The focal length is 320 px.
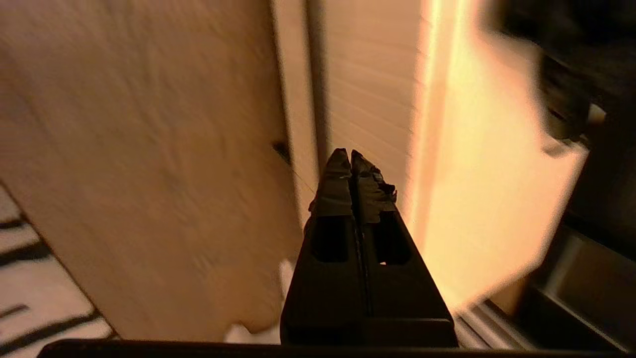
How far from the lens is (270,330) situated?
95.3 centimetres

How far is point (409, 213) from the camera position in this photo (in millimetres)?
303
